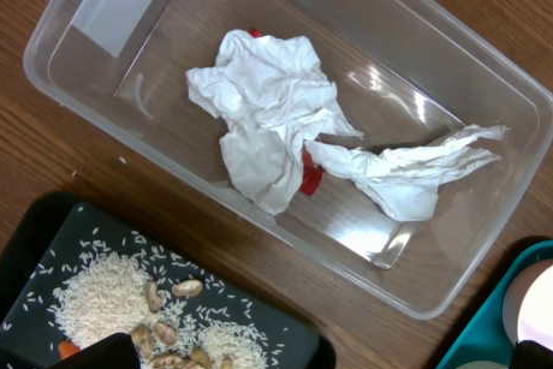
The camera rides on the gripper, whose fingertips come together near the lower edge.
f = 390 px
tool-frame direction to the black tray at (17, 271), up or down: down
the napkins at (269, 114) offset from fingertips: left 4.4 centimetres, then up 0.9 centimetres, then forward 24.5 centimetres
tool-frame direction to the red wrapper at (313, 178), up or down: down
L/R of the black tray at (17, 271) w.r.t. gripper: left
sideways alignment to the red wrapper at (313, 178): left 1.0 centimetres
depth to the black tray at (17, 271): 31.3 centimetres
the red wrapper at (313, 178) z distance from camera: 32.0 centimetres
